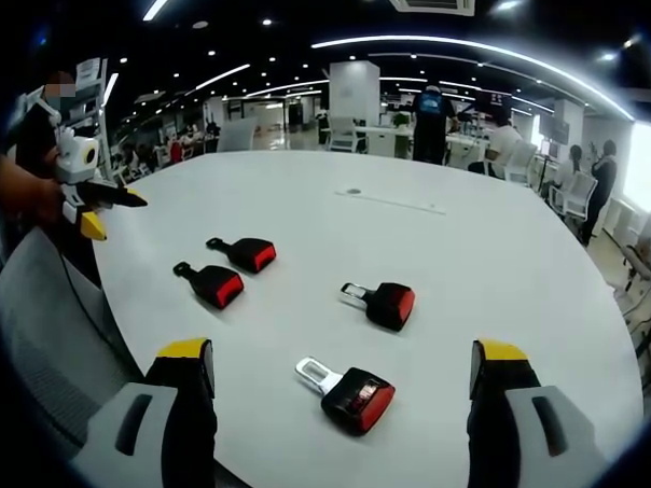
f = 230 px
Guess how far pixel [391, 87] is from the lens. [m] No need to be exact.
That's 5.46 meters.
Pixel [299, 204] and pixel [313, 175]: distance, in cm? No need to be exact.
They're about 30 centimeters apart.
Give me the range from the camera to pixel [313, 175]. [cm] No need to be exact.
I'd say 84 centimeters.
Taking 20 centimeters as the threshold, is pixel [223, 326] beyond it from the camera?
Yes
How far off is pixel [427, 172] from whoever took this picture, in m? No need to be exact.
It's roughly 0.91 meters from the lens.
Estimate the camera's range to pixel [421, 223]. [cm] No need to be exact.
Depth: 47 centimeters.
